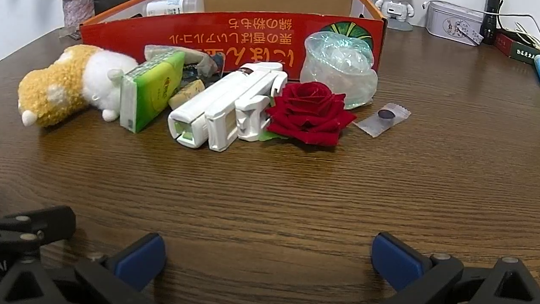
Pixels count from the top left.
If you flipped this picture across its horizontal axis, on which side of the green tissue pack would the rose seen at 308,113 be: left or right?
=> Right
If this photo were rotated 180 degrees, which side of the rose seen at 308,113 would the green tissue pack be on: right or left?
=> Right
